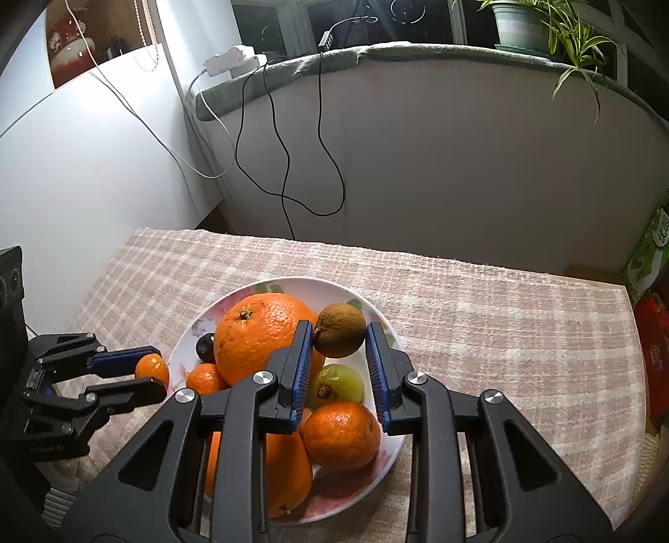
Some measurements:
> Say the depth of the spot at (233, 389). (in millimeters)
71 mm
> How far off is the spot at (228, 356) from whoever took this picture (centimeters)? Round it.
13 cm
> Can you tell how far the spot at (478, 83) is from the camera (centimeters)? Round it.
29 cm
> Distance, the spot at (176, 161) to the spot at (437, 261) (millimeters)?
631 mm
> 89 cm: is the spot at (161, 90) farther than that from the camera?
nope
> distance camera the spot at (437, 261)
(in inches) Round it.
9 in
